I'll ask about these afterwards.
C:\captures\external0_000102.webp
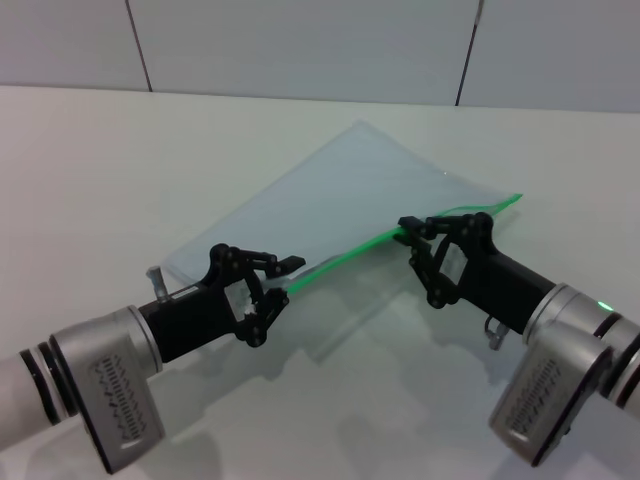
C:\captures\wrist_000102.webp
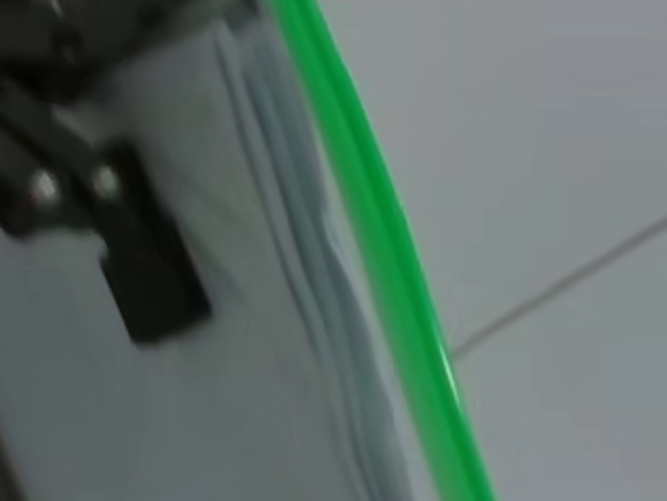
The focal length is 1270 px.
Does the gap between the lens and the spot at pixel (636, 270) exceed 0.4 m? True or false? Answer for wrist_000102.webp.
true
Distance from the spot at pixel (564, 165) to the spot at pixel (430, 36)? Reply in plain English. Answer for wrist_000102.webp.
The distance is about 0.143 m.
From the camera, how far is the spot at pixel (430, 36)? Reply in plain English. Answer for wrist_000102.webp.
Looks like 0.829 m.
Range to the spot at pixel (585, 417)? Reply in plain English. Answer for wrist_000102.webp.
0.663 m from the camera.
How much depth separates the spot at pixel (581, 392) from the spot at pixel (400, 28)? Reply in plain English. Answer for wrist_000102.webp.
By about 0.173 m.
